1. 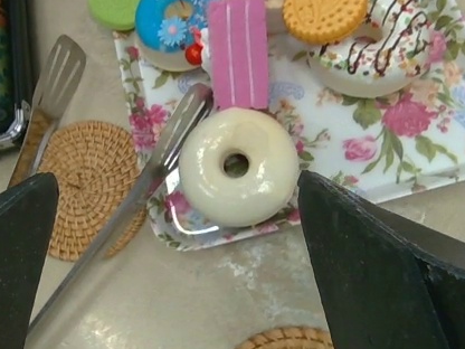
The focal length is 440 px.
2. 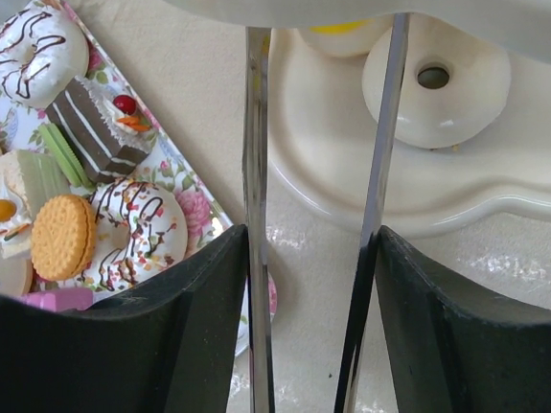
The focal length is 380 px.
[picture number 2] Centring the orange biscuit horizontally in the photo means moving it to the right.
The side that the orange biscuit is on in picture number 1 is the right.
